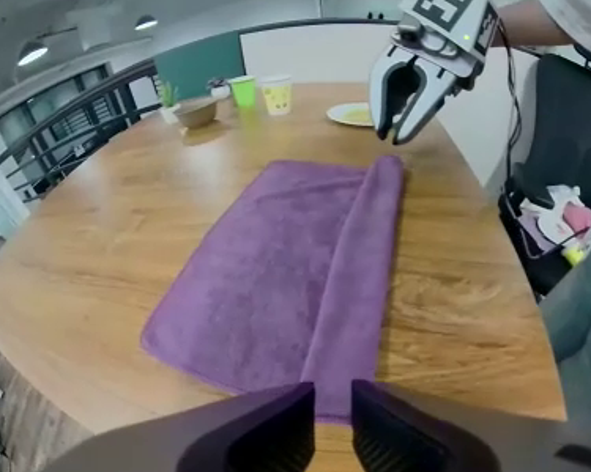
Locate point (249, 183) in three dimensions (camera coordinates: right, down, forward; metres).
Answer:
(-0.064, -0.074, 0.331)

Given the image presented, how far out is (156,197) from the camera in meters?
0.35

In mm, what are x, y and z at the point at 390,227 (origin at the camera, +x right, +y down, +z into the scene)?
(96, -10, 229)

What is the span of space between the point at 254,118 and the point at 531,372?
2.104 feet

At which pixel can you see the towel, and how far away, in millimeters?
[286,258], 220 millimeters

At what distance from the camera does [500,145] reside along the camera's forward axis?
2.478 ft

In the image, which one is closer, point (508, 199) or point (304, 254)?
point (304, 254)

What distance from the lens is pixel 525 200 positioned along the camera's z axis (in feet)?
1.76

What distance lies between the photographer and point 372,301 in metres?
0.17

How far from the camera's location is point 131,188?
39.9 centimetres

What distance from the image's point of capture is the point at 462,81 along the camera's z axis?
205mm

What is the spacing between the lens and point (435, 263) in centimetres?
19.2

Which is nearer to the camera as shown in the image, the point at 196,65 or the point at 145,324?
the point at 145,324

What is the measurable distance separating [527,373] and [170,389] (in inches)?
10.57

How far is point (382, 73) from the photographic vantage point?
25.0 cm

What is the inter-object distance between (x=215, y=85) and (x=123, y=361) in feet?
2.77

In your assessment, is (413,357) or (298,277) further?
(298,277)

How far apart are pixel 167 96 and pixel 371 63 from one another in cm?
65.4
